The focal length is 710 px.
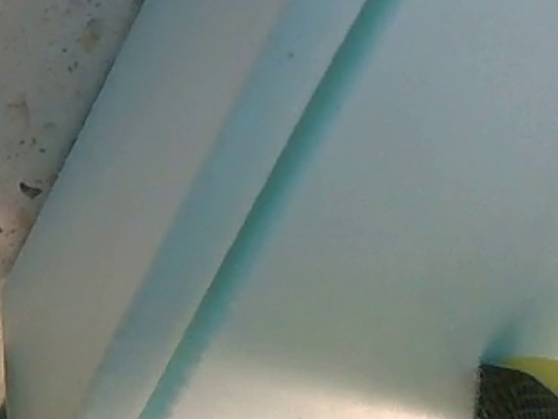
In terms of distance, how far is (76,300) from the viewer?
78 mm

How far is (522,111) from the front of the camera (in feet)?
0.256

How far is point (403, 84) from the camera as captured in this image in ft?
0.228

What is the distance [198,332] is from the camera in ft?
0.245

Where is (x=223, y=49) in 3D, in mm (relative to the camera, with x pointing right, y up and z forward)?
(-5, 16, 68)

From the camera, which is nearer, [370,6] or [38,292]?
[370,6]

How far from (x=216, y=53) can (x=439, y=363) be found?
49 millimetres

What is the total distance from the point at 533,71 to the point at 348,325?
34 millimetres

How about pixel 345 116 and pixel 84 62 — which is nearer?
pixel 345 116

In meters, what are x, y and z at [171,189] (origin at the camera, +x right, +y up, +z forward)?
(-0.011, 0.002, 0.069)

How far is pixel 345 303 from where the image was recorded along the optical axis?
81 millimetres

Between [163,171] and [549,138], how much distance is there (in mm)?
44

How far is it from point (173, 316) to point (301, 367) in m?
0.019

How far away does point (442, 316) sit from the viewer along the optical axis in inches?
3.46

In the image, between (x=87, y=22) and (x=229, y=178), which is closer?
(x=229, y=178)

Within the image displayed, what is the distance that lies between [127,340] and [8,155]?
38mm

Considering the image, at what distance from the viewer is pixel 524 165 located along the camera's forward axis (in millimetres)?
82

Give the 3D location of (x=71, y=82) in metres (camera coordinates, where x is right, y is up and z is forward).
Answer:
(-0.028, 0.017, 0.093)

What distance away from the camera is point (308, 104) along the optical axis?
6.6cm

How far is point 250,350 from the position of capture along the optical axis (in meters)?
0.079

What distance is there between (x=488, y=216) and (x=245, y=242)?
0.029 metres
